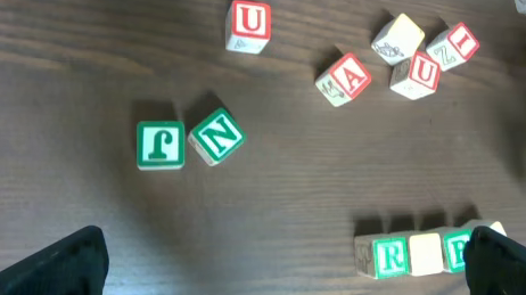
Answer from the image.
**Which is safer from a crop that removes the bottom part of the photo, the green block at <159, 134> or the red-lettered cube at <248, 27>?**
the red-lettered cube

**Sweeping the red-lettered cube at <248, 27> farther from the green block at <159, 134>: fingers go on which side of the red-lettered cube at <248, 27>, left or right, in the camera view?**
left

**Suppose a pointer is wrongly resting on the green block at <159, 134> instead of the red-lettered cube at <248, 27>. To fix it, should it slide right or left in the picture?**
right

